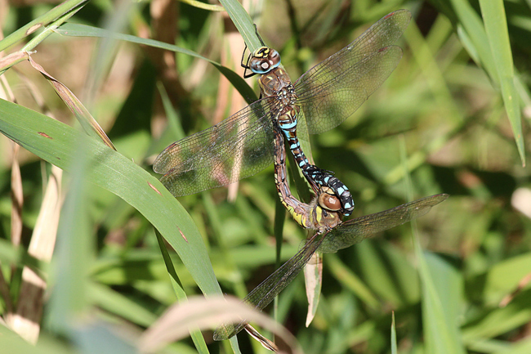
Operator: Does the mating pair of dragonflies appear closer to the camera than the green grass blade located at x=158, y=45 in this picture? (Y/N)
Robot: N.
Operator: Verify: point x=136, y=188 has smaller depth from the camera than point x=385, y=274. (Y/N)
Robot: Y.
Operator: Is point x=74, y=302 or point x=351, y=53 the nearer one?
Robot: Point x=74, y=302.
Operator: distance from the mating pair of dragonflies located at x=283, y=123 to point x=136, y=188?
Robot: 0.060 meters.
